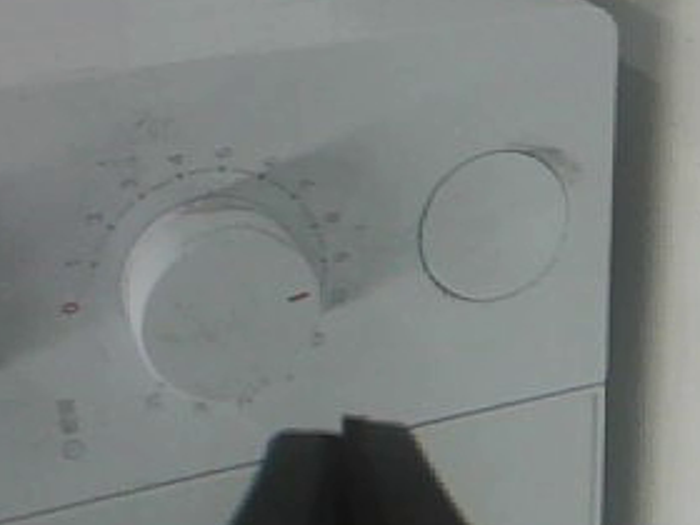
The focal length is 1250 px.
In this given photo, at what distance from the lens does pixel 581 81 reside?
264 millimetres

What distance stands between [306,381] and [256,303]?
0.123 ft

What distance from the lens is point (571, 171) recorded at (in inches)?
10.73

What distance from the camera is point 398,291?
0.27 m

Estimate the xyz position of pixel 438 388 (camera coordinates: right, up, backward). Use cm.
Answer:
(2.0, -2.9, -28.5)

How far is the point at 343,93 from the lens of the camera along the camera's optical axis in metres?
0.25

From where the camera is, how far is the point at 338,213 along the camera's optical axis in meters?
0.26

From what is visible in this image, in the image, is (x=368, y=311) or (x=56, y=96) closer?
(x=56, y=96)

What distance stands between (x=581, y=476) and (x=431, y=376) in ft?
0.18

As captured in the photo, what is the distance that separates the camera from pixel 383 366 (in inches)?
10.92

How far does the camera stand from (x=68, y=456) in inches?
10.34

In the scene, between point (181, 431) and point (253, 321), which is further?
point (181, 431)

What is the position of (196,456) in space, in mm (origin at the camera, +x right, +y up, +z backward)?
(-33, -42, -273)

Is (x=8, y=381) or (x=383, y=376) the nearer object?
(x=8, y=381)

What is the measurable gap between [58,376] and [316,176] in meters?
0.07

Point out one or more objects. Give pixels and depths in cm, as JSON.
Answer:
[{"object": "round button", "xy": [498, 226], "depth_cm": 27.2}]

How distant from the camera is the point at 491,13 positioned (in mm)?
258

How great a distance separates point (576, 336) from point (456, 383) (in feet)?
0.10
